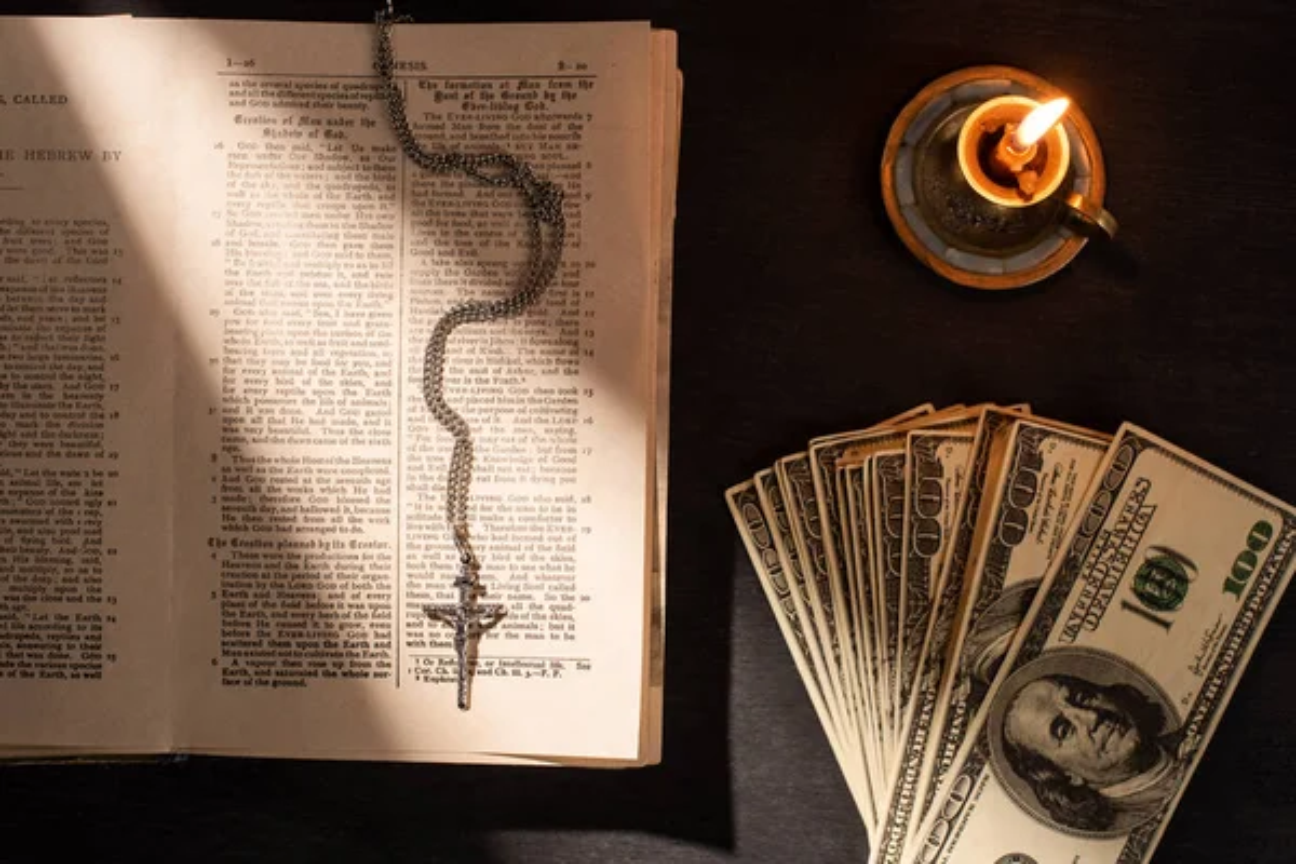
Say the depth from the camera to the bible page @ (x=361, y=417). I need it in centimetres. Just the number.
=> 51.4
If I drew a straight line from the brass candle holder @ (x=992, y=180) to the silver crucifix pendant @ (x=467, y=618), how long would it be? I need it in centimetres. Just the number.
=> 20.1
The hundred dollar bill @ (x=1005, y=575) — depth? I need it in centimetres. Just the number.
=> 51.5
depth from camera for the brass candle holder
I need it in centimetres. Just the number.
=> 50.1
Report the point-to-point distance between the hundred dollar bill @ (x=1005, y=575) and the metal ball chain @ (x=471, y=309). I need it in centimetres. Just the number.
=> 17.7
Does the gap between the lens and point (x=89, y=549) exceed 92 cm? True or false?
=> false
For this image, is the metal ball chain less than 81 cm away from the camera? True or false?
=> true
